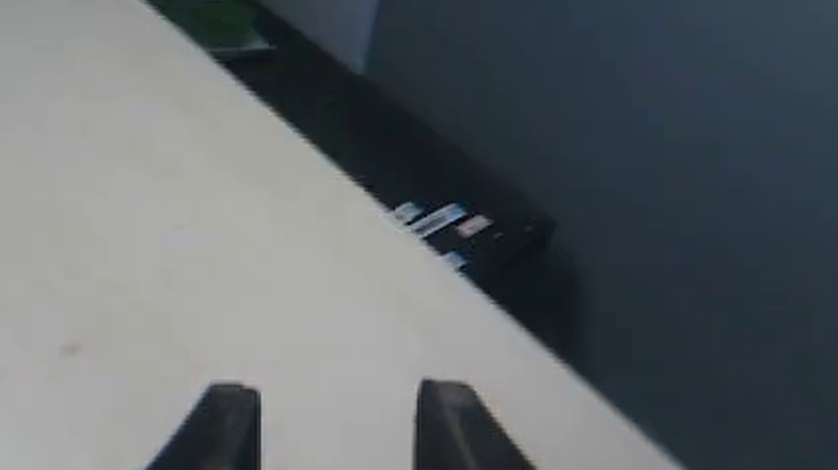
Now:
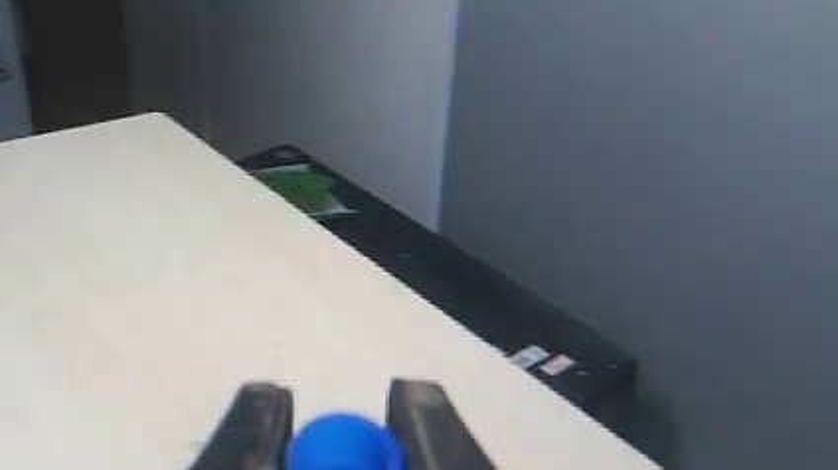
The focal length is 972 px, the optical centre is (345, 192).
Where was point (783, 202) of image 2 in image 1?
[733, 77]
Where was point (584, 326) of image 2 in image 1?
[507, 187]
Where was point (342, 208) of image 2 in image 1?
[262, 43]
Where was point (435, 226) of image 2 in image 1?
[362, 63]
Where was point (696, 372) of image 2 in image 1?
[619, 241]
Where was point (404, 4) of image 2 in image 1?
out of view
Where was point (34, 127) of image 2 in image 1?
out of view
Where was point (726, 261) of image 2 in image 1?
[664, 134]
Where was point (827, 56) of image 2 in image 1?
out of view
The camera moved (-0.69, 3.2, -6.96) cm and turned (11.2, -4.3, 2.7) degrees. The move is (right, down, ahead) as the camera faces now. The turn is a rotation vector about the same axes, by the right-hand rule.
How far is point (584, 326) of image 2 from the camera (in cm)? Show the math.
Match in image 1: (507, 187)
Lens distortion: small
With the camera's turn undone = (507, 187) rotated by (-11.2, 4.3, -2.7) degrees = (591, 371)
Parallax in y = 371 − 326 = 45 px
Pixels from centre = 371 − 192 = 179 px
Depth = (focal length × move down − pixels from centre × move ahead) ÷ parallax = (972 × 3.2 − 179 × (-6.96)) ÷ 45 = (3110.4 − (-1245.84)) ÷ 45 = 4356.24 ÷ 45 = 96.8 cm
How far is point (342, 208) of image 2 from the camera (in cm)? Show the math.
Match in image 1: (262, 43)
Lens distortion: small
With the camera's turn undone = (262, 43) rotated by (-11.2, 4.3, -2.7) degrees = (333, 237)
Parallax in y = 237 − 208 = 29 px
Pixels from centre = 237 − 192 = 45 px
Depth = (focal length × move down − pixels from centre × move ahead) ÷ parallax = (972 × 3.2 − 45 × (-6.96)) ÷ 29 = (3110.4 − (-313.2)) ÷ 29 = 3423.6 ÷ 29 = 118.1 cm
